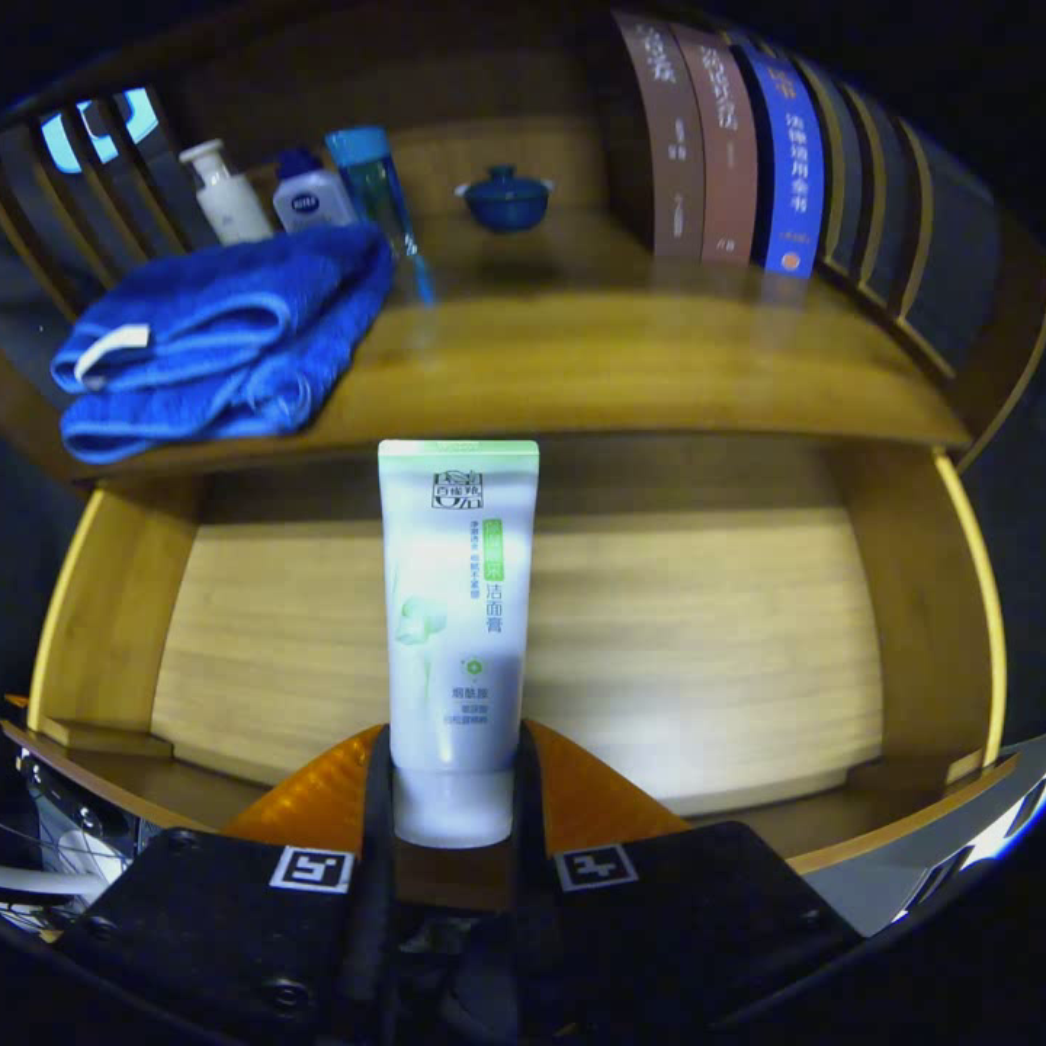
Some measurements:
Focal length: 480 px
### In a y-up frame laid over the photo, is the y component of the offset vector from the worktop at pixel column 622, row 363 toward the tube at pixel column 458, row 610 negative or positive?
negative

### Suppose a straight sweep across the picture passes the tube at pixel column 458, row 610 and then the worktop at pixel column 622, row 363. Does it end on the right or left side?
right

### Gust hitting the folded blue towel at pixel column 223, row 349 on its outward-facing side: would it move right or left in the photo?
right

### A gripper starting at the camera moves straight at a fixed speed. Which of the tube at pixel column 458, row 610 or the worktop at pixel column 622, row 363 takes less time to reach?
the tube

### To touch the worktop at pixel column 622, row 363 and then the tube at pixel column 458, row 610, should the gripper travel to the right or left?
left

